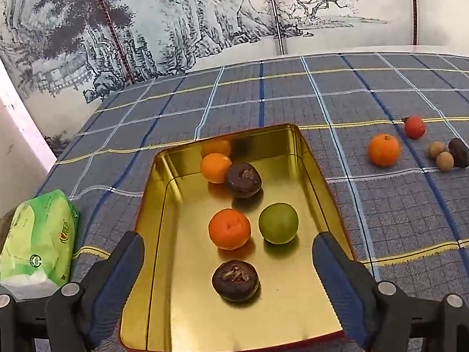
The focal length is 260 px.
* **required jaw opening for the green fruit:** 3.6 cm
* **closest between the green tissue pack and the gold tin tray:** The gold tin tray
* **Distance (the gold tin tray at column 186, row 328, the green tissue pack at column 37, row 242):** 19.4 cm
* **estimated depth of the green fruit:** 22.4 cm
